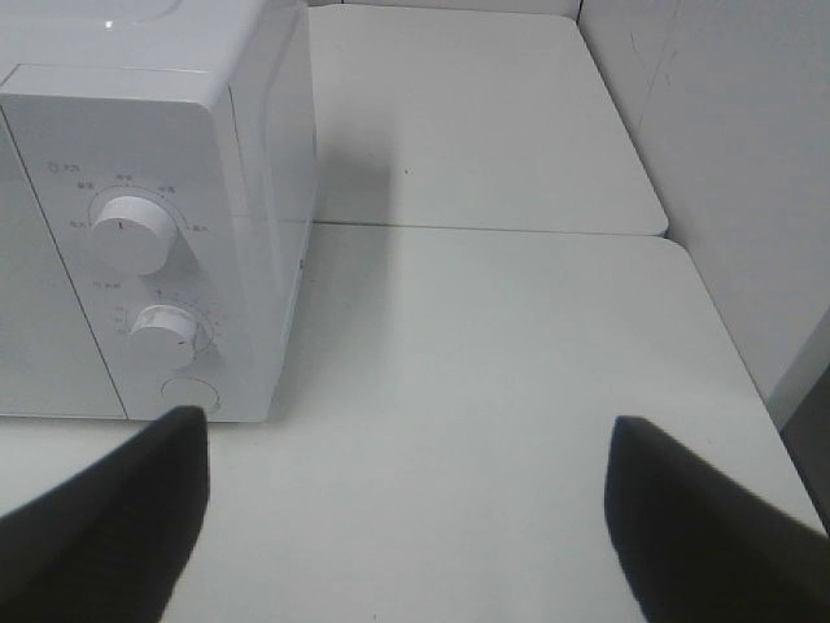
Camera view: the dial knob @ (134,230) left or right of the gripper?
left

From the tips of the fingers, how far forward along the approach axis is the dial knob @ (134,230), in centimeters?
20.1 cm

